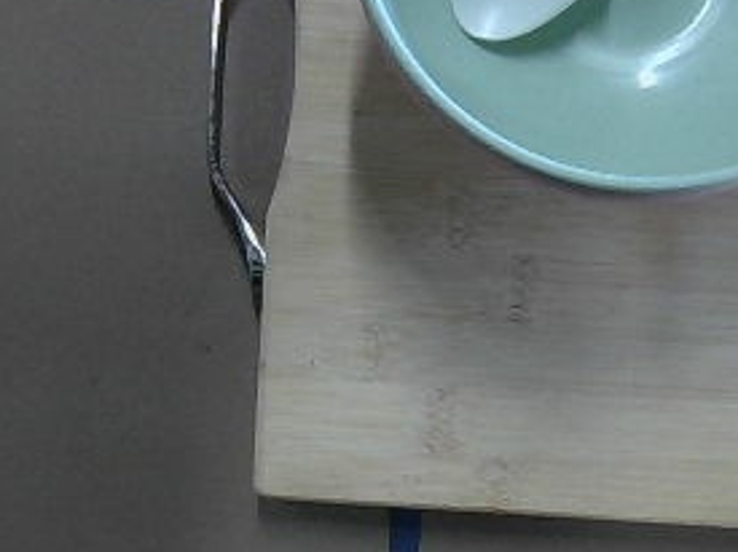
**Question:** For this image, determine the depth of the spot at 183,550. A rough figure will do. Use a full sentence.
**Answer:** The camera is separated from the spot at 183,550 by 352 millimetres.

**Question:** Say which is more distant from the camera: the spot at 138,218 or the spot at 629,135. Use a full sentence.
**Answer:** Looking at the spot at 138,218 and the spot at 629,135, the one further back is the spot at 138,218.

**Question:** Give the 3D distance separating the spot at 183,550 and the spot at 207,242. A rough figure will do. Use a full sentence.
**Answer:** Measured in 3D, the distance from the spot at 183,550 to the spot at 207,242 is 89 millimetres.

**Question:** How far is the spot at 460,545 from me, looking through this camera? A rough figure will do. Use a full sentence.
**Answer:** From the lens, the spot at 460,545 is about 349 millimetres away.

